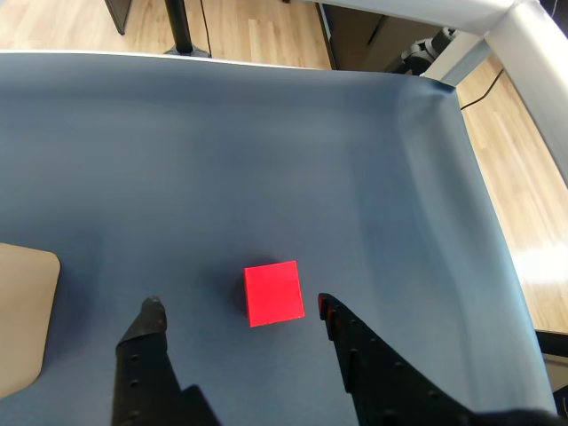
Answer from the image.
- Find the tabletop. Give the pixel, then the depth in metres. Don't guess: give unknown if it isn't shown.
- (266, 160), 0.277 m
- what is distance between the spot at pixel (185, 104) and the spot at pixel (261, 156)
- 0.066 m
